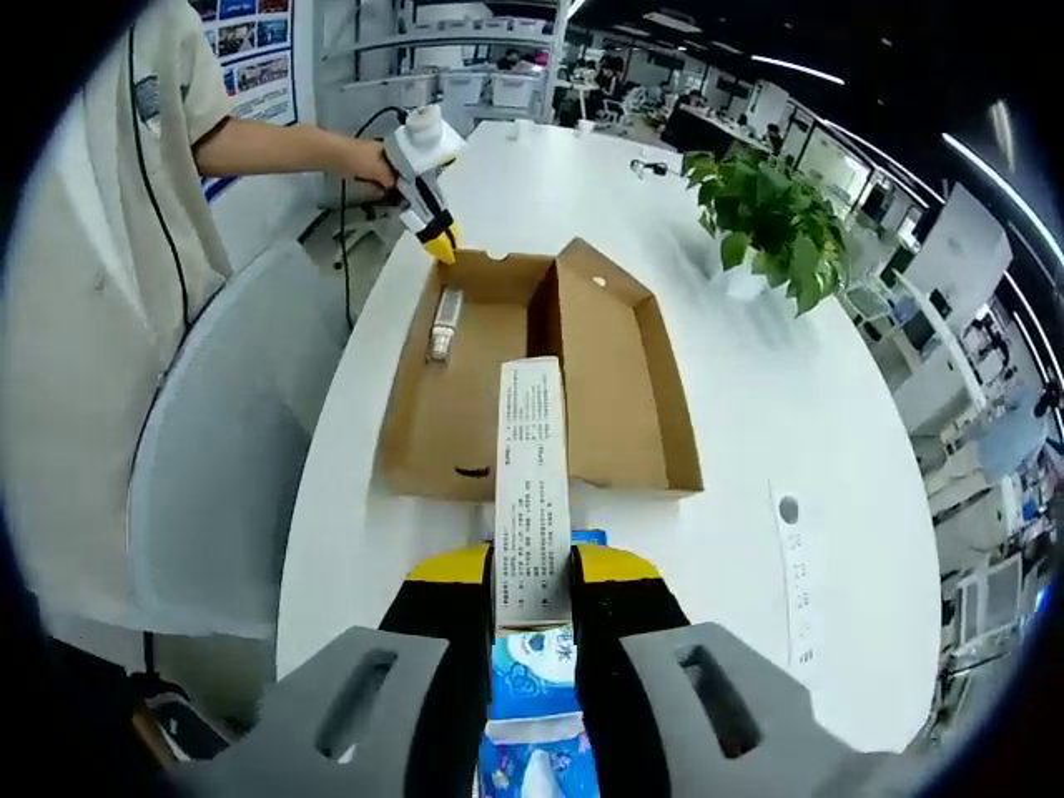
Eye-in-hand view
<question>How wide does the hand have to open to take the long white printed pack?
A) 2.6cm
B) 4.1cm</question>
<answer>A</answer>
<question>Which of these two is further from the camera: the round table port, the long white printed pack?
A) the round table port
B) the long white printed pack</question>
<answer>A</answer>
